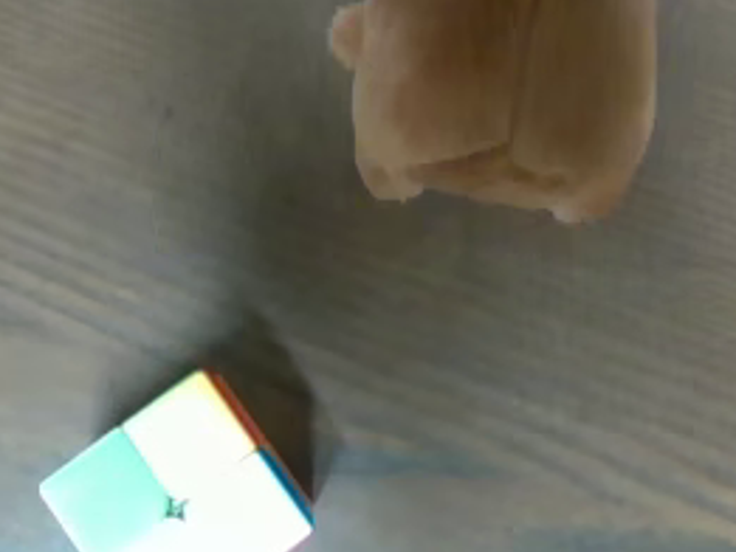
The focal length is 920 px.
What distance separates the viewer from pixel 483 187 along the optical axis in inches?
9.90

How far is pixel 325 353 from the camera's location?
0.286 metres

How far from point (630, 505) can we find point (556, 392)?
4.0 centimetres

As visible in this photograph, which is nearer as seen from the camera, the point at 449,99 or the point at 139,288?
the point at 449,99

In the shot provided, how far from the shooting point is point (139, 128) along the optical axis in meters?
0.292

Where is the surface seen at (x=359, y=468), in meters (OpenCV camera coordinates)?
(-0.003, 0.058, 0.282)

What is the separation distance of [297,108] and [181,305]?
0.074m

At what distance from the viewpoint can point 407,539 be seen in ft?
0.918

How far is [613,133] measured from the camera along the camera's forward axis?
242mm

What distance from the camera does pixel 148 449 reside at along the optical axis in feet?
0.747

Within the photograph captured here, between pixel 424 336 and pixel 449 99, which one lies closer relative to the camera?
pixel 449 99

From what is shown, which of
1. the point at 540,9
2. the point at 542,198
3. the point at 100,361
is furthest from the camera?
the point at 100,361

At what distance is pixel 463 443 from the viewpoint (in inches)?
11.21

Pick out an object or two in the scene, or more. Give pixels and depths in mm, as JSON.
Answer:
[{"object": "cube", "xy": [179, 511], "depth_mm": 226}]

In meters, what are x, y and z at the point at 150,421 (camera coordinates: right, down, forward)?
(-0.054, 0.036, 0.229)

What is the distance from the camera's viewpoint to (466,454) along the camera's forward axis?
284 millimetres

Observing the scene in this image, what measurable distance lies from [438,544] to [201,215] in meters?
0.124

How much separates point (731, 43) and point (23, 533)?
0.906 feet
